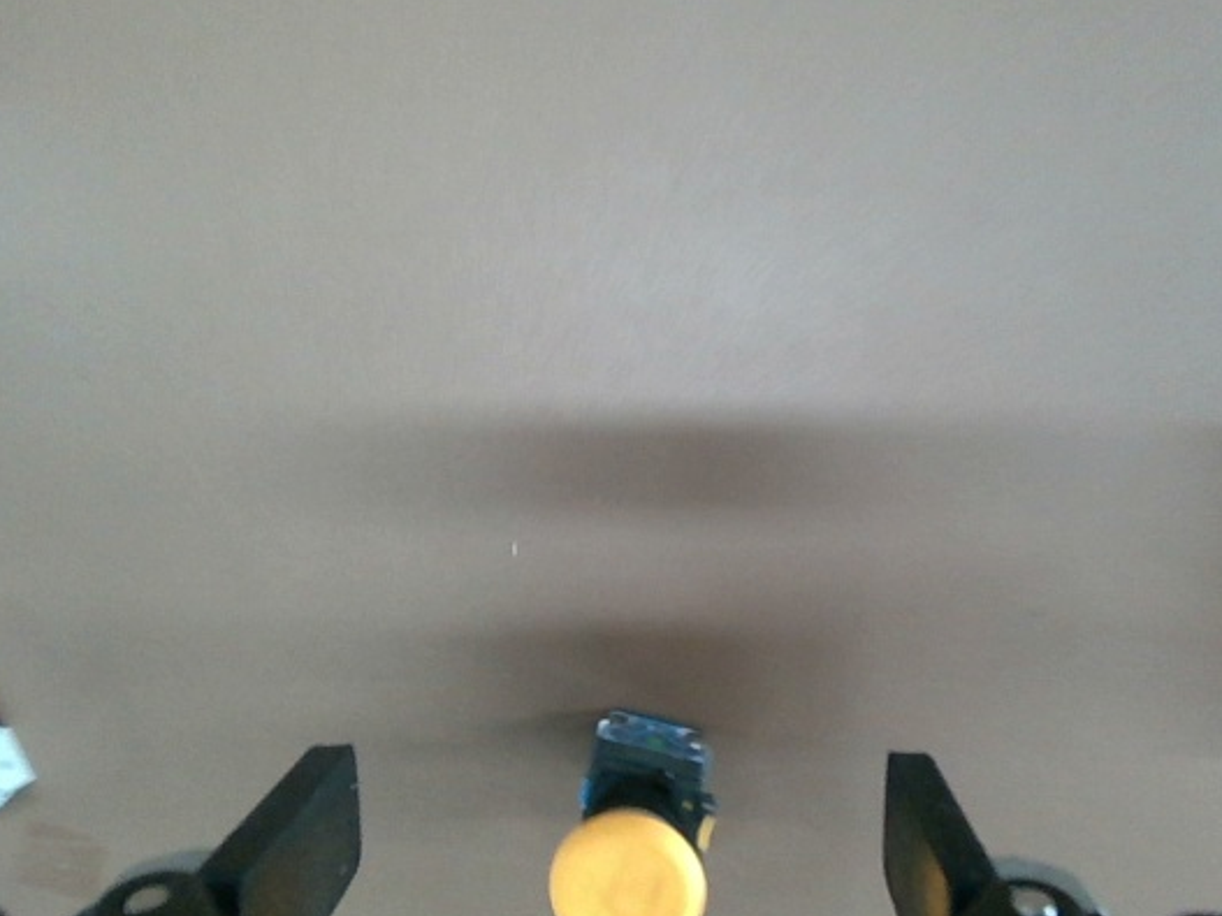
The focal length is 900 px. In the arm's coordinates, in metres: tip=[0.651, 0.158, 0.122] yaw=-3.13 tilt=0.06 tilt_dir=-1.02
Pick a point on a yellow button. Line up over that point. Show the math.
Yellow button: pixel (631, 882)
Spot straight below the gripper: (664, 609)
Offset right in the picture: about -0.005 m
Offset up in the picture: about -0.048 m
Picture right, in the arm's axes = (cos(yaw), sin(yaw)) = (cos(-3.13), sin(-3.13)) = (-1.000, -0.012)
Picture up, in the arm's axes = (-sin(yaw), cos(yaw)) = (0.012, -1.000)
Move = offset right * picture right + offset up * picture up = -0.005 * (-1.000, -0.012) + (-0.048) * (0.012, -1.000) = (0.004, 0.048) m
Target = tip + move = (0.651, 0.158) + (0.004, 0.048) = (0.655, 0.206) m
Length of the move = sqrt(0.004^2 + 0.048^2) = 0.048 m
Lined up before the move (within 0.02 m)? 0.048 >= 0.02, so no
